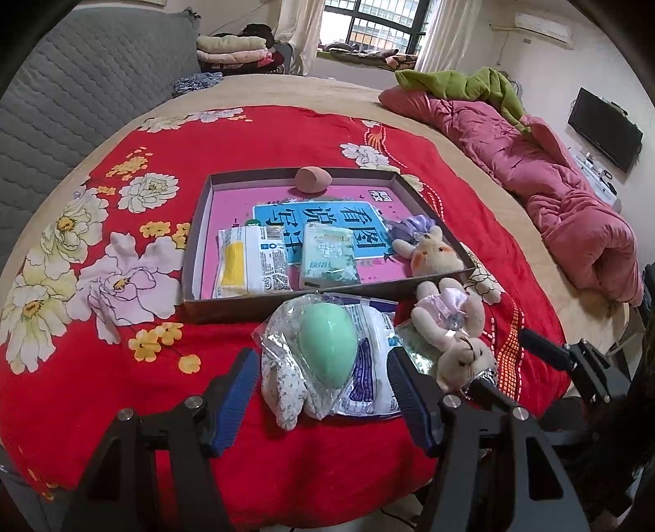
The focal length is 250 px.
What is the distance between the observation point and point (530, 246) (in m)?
0.42

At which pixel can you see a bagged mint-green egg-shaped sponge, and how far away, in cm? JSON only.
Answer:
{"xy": [328, 346], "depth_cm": 15.9}

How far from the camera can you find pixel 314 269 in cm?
21.4

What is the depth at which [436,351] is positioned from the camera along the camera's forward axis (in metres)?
0.20

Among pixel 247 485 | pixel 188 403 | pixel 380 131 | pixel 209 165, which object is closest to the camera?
pixel 188 403

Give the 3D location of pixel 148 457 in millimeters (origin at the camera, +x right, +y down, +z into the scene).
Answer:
(-58, 56, 53)

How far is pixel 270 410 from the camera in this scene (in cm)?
16.8

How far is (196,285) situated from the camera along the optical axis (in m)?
0.21

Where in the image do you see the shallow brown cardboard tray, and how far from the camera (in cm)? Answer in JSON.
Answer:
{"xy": [197, 254], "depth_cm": 23.2}

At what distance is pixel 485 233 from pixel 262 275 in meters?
0.39

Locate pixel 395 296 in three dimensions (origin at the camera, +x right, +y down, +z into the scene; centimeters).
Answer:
(6.9, 1.0, 23.7)

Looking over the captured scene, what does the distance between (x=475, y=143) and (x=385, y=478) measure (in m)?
0.99

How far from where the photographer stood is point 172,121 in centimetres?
45.7

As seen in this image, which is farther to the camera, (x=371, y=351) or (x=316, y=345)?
(x=371, y=351)

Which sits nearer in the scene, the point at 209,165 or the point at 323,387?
the point at 323,387

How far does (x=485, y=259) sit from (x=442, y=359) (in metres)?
0.25

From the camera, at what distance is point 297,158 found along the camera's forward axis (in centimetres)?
41.2

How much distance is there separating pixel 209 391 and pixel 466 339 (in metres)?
0.17

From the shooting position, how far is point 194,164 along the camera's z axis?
0.35m
